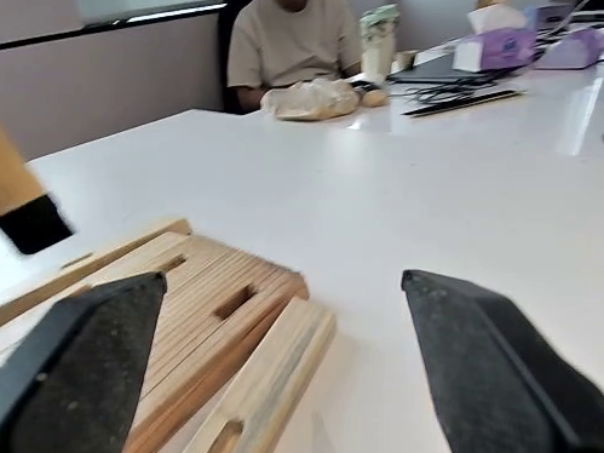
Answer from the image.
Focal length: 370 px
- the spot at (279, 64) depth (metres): 1.355
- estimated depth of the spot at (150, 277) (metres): 0.093
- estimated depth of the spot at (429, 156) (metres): 0.518
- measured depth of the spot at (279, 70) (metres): 1.360
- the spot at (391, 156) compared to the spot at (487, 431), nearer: spot at (487, 431)
